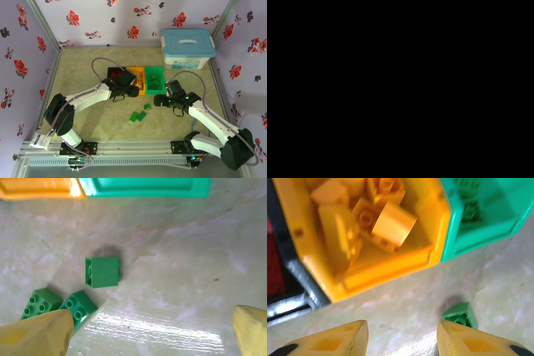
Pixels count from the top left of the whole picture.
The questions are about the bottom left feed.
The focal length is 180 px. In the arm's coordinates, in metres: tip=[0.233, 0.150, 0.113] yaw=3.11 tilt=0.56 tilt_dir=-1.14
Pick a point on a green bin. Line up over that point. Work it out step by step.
Green bin: pixel (147, 179)
Spot straight below the gripper: (177, 284)
Offset right in the picture ≈ -0.017 m
Offset up in the picture ≈ 0.100 m
Picture right, in the arm's axes = (cos(yaw), sin(yaw)) = (cos(3.11), sin(3.11)) = (-1.000, 0.032)
Picture up, in the arm's axes = (-sin(yaw), cos(yaw)) = (-0.032, -1.000)
Move = offset right × picture right + offset up × picture up = -0.017 × (-1.000, 0.032) + 0.100 × (-0.032, -1.000) = (0.014, -0.101) m
New position = tip + move = (0.233, 0.150) + (0.014, -0.101) = (0.247, 0.049) m
Length of the move = √(0.014² + (-0.101)²) = 0.102 m
Already lined up (within 0.02 m)? 0.102 ≥ 0.02, so no
